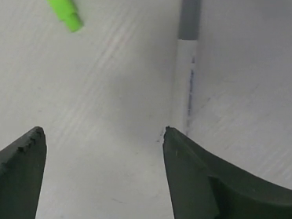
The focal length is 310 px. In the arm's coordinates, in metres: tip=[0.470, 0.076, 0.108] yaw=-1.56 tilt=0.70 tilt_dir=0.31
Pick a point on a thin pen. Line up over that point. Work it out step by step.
Thin pen: at (187, 55)
Where the gripper would land: (133, 97)
Offset right in the picture ≈ 0.037 m
Offset up in the picture ≈ 0.032 m
Picture right, in the arm's axes = (cos(yaw), sin(yaw)) = (cos(-1.56), sin(-1.56)) = (0.011, -1.000)
Picture up, in the arm's axes = (-sin(yaw), cos(yaw)) = (1.000, 0.011)
Move = offset right · picture right + offset up · picture up = 0.037 · (0.011, -1.000) + 0.032 · (1.000, 0.011) = (0.032, -0.037) m
New position = tip + move = (0.470, 0.076) + (0.032, -0.037) = (0.502, 0.039) m
Distance to move = √(0.032² + (-0.037)²) = 0.049 m
Lined up before the move (within 0.02 m)? 0.049 ≥ 0.02, so no
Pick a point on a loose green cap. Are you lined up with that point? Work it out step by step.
Loose green cap: at (63, 4)
Where the gripper would land: (133, 97)
Offset right in the picture ≈ -0.047 m
Offset up in the picture ≈ 0.067 m
Picture right, in the arm's axes = (cos(yaw), sin(yaw)) = (cos(-1.56), sin(-1.56)) = (0.011, -1.000)
Picture up, in the arm's axes = (-sin(yaw), cos(yaw)) = (1.000, 0.011)
Move = offset right · picture right + offset up · picture up = -0.047 · (0.011, -1.000) + 0.067 · (1.000, 0.011) = (0.066, 0.048) m
New position = tip + move = (0.470, 0.076) + (0.066, 0.048) = (0.536, 0.124) m
Distance to move = √(0.066² + 0.048²) = 0.082 m
Lined up (within 0.02 m)? 0.082 ≥ 0.02, so no
